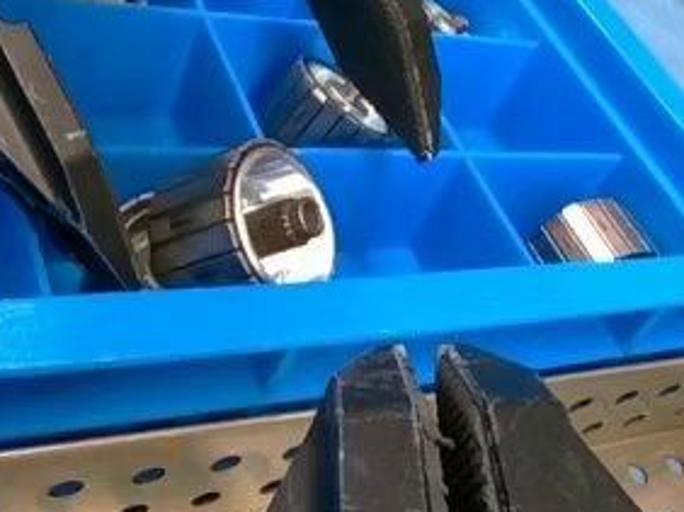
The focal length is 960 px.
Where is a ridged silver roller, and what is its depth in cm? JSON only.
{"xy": [593, 231], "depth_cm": 24.2}
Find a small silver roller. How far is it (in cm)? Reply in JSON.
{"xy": [316, 107], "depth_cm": 24.6}
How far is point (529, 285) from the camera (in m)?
0.188
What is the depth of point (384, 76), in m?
0.214
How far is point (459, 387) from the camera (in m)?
0.085
